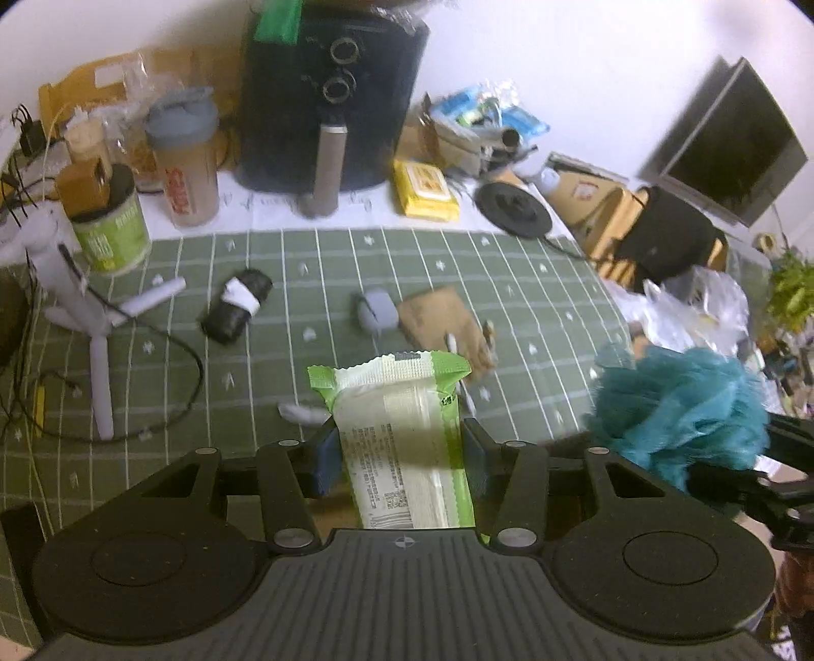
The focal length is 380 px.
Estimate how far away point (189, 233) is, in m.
0.455
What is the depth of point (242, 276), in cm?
40.1
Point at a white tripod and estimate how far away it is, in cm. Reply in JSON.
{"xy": [86, 316], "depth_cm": 28.8}
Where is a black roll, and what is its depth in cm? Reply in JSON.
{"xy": [236, 310], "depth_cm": 38.5}
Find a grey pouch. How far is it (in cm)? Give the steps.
Pixel: (376, 313)
Opposite edges: (368, 291), (383, 332)
Apparent span = sqrt((383 - 368)^2 + (332 - 291)^2) = 44 px
True span: about 5.3 cm
Depth = focal length * true span / apparent span = 380 * 5.3 / 44 = 45.8 cm
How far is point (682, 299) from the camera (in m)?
0.666
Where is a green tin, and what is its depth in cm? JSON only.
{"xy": [109, 229], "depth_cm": 32.9}
